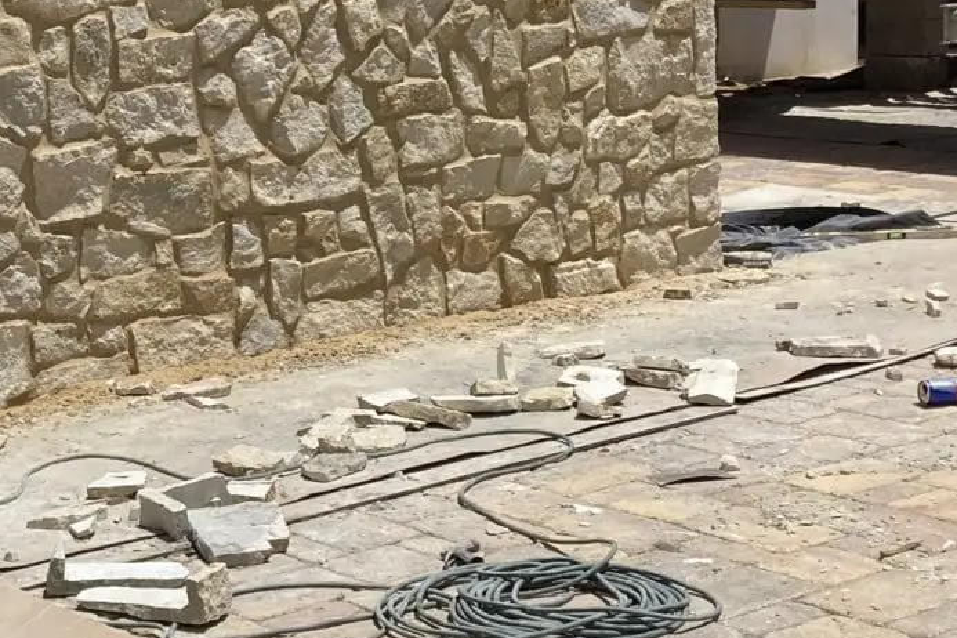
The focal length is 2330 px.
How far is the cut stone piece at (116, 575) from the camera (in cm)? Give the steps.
Opposite edges: (45, 578), (188, 572)
Real size ≈ 33.1 cm
Apparent size = sqrt((188 - 45)^2 + (578 - 572)^2) = 143 px
Distance from the camera = focal length * real size / apparent size = 2330 * 33.1 / 143 = 539.3 cm
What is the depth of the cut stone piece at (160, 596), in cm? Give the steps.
Opposite edges: (74, 606), (228, 578)
Real size ≈ 35.1 cm
Apparent size = sqrt((228 - 74)^2 + (606 - 578)^2) = 157 px
Distance from the camera = focal length * real size / apparent size = 2330 * 35.1 / 157 = 520.9 cm
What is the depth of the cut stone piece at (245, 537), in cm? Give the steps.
Opposite edges: (190, 541), (288, 527)
Real size ≈ 24.7 cm
Apparent size = sqrt((288 - 190)^2 + (541 - 527)^2) = 99 px
Distance from the camera = focal length * real size / apparent size = 2330 * 24.7 / 99 = 581.3 cm
